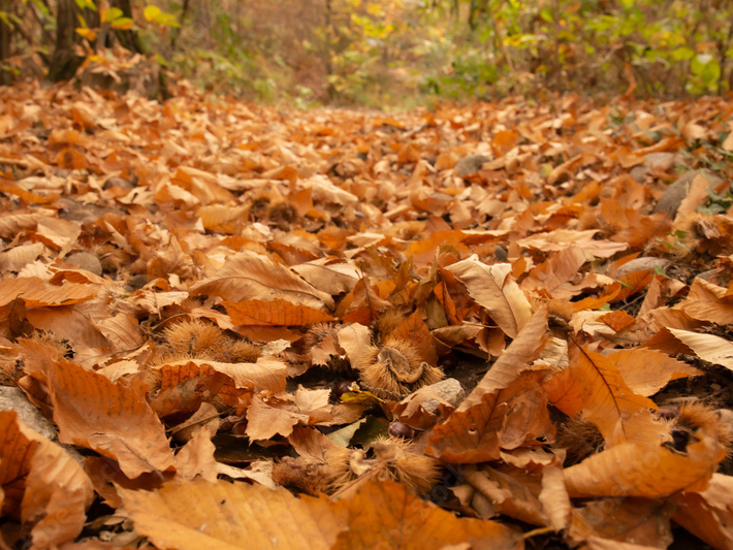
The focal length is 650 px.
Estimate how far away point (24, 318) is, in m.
0.52
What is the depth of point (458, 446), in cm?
38.8
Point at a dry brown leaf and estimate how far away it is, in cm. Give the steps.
Pixel: (647, 462)
Edges: (565, 479), (724, 450)
Span in the image = √((724 - 565)² + (479 - 450)²) = 162 px
Physical span ≈ 8.2 cm
Distance from the camera = focal length × physical span / span in the image = 650 × 8.2 / 162 = 32.9 cm
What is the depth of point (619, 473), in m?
0.33
